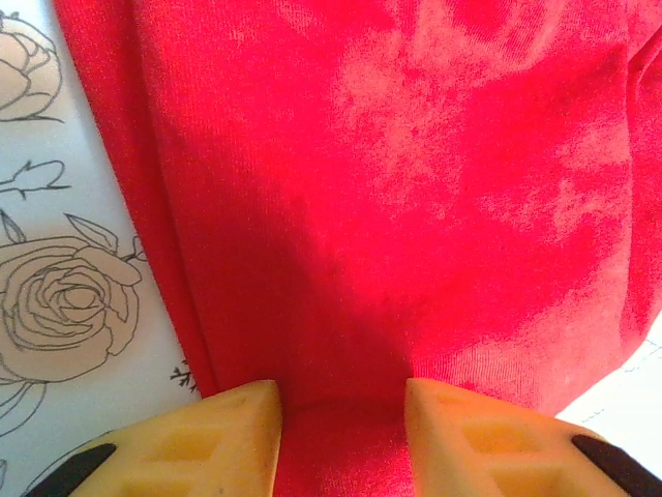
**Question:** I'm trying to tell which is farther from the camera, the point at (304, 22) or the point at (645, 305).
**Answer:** That would be the point at (645, 305).

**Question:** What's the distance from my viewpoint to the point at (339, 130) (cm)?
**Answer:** Close to 8.6cm.

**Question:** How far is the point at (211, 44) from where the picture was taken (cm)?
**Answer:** About 7.3cm from the camera.

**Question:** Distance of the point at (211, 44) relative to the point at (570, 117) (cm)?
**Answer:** 9.5cm

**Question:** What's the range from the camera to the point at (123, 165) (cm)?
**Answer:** 7.4cm from the camera.

